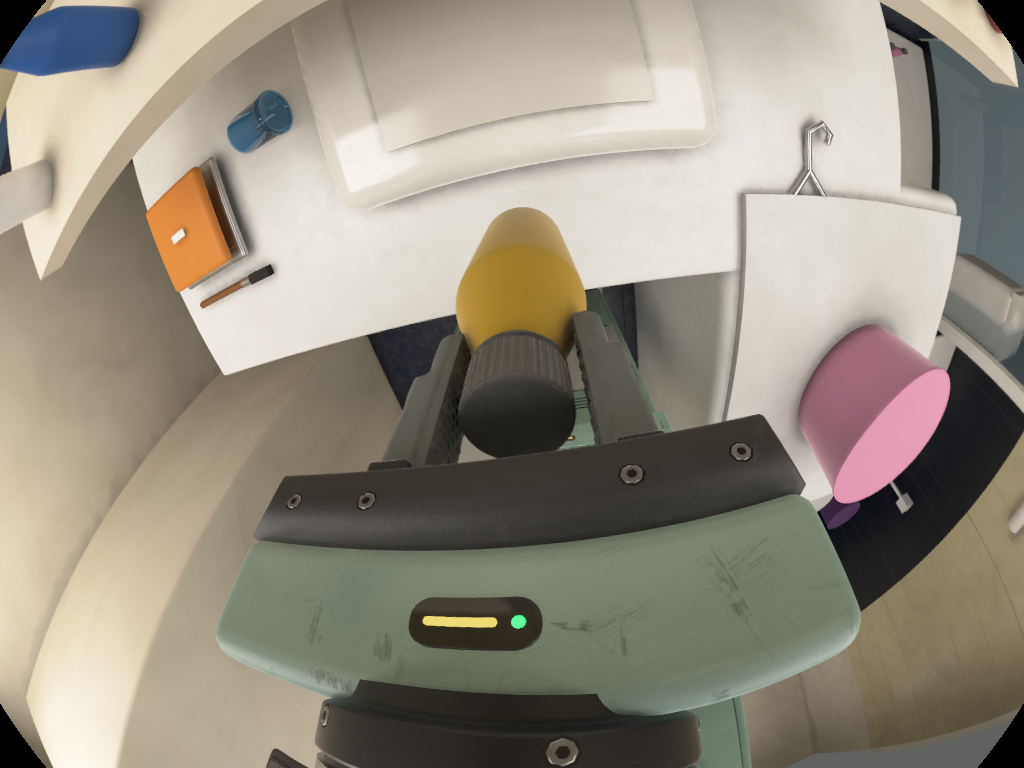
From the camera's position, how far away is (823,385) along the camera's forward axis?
0.66 metres

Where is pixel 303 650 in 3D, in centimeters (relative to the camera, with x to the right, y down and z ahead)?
(-3.3, 4.2, 4.0)

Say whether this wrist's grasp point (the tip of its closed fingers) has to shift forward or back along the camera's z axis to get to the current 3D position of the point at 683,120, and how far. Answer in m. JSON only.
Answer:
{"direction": "forward", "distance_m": 0.233}

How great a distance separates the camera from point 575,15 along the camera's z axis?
11.77 inches

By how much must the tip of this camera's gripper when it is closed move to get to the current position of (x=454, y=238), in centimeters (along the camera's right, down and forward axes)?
(-10.5, -23.8, 44.6)

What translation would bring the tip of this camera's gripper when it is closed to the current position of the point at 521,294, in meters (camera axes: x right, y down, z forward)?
(-0.001, -0.016, -0.019)

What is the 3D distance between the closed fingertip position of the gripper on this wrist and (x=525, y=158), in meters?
0.43

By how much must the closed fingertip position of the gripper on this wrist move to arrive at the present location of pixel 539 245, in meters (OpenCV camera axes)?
(0.008, -0.046, 0.005)

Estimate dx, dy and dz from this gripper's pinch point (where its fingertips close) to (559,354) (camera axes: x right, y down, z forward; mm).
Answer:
(11, 8, -37)

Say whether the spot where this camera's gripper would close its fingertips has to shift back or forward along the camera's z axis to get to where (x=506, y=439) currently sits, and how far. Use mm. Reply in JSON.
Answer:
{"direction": "back", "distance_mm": 42}

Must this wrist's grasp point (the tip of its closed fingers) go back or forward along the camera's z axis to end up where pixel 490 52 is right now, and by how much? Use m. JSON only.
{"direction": "forward", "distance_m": 0.188}

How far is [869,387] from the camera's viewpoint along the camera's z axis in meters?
0.52

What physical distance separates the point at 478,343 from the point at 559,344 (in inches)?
1.16

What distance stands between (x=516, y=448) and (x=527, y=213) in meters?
0.18

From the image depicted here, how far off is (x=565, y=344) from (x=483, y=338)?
0.03 meters

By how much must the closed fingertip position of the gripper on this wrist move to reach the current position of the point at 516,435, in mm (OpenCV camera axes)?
(-3, 33, -43)

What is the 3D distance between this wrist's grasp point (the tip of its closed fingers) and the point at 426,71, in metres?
0.47

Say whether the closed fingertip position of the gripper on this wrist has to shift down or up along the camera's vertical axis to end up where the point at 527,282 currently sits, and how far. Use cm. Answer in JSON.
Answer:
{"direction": "up", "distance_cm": 2.2}

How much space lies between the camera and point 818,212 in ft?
1.58

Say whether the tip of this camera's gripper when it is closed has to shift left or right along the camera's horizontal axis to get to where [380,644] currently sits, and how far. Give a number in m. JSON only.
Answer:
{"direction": "left", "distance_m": 0.023}
